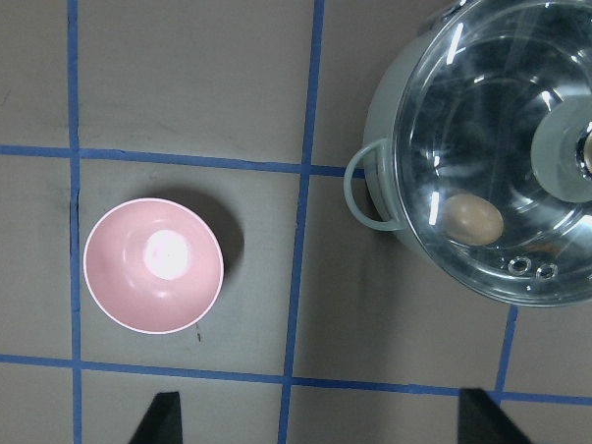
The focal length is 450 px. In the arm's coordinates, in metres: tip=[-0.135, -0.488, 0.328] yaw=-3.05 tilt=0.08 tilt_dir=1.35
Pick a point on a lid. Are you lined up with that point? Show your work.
Lid: pixel (492, 141)
Spot straight below the gripper: (299, 236)
Gap right in the image ≈ 0.172 m
Gap up in the image ≈ 0.096 m
Image right, in the arm's axes = (cos(yaw), sin(yaw)) = (cos(-3.05), sin(-3.05)) = (-0.996, -0.091)
Image up, in the arm's axes = (-sin(yaw), cos(yaw)) = (0.091, -0.996)
Move = gap right × image right + gap up × image up = 0.172 × (-0.996, -0.091) + 0.096 × (0.091, -0.996) = (-0.163, -0.111) m
New position = tip + move = (-0.135, -0.488) + (-0.163, -0.111) = (-0.298, -0.599) m
Distance to move = √((-0.163)² + (-0.111)²) = 0.197 m
Lined up (within 0.02 m)? 0.197 ≥ 0.02, so no
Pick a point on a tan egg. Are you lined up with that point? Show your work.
Tan egg: pixel (470, 220)
Spot straight below the gripper: (299, 236)
Gap right in the image ≈ 0.151 m
Gap up in the image ≈ 0.026 m
Image right, in the arm's axes = (cos(yaw), sin(yaw)) = (cos(-3.05), sin(-3.05)) = (-0.996, -0.091)
Image up, in the arm's axes = (-sin(yaw), cos(yaw)) = (0.091, -0.996)
Move = gap right × image right + gap up × image up = 0.151 × (-0.996, -0.091) + 0.026 × (0.091, -0.996) = (-0.148, -0.040) m
New position = tip + move = (-0.135, -0.488) + (-0.148, -0.040) = (-0.283, -0.528) m
Distance to move = √((-0.148)² + (-0.040)²) = 0.153 m
Lined up (within 0.02 m)? 0.153 ≥ 0.02, so no
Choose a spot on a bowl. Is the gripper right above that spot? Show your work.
Bowl: pixel (152, 254)
Spot straight below the gripper: (299, 236)
Gap right in the image ≈ -0.156 m
Gap up in the image ≈ -0.018 m
Image right, in the arm's axes = (cos(yaw), sin(yaw)) = (cos(-3.05), sin(-3.05)) = (-0.996, -0.091)
Image up, in the arm's axes = (-sin(yaw), cos(yaw)) = (0.091, -0.996)
Move = gap right × image right + gap up × image up = -0.156 × (-0.996, -0.091) + (-0.018) × (0.091, -0.996) = (0.154, 0.032) m
New position = tip + move = (-0.135, -0.488) + (0.154, 0.032) = (0.019, -0.456) m
Distance to move = √(0.154² + 0.032²) = 0.157 m
Lined up (within 0.02 m)? 0.157 ≥ 0.02, so no
